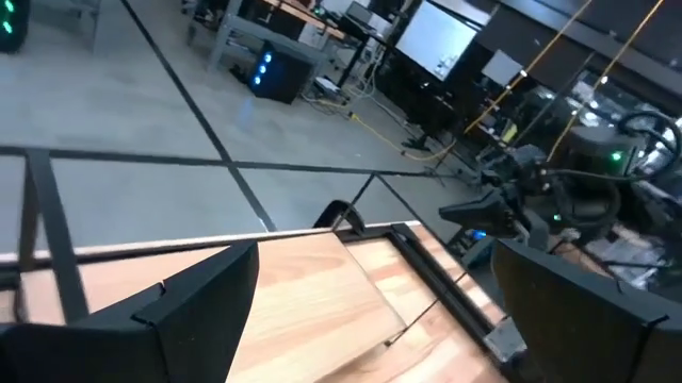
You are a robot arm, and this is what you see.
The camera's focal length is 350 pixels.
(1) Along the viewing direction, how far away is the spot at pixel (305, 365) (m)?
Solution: 0.4m
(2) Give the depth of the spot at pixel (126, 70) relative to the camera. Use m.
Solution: 2.4m
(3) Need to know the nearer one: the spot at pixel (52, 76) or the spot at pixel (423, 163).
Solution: the spot at pixel (52, 76)
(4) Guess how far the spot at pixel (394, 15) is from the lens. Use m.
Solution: 3.4m
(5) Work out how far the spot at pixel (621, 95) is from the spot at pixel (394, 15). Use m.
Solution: 2.2m
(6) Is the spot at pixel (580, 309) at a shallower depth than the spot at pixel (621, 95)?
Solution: yes
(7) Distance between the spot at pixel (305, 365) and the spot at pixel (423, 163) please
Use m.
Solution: 3.6m
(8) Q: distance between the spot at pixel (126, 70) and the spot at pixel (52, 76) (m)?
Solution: 0.5m
